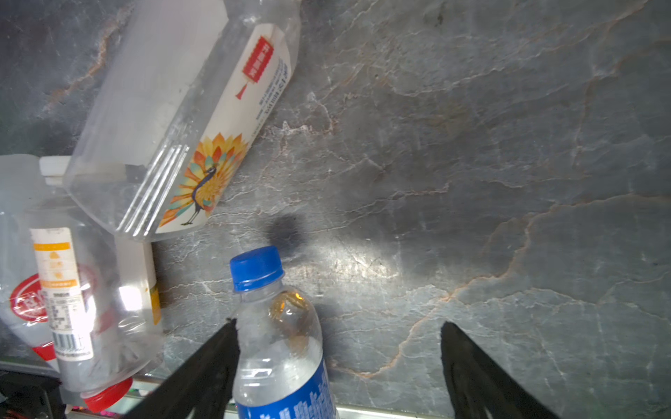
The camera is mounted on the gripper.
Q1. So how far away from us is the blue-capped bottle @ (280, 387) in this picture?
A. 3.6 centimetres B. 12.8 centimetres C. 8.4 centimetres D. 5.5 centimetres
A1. B

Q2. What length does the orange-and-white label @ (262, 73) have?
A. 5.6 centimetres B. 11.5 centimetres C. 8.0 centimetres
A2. B

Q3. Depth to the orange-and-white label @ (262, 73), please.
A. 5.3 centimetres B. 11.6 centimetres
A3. B

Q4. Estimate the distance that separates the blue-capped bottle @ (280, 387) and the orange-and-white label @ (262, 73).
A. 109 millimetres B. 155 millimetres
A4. B

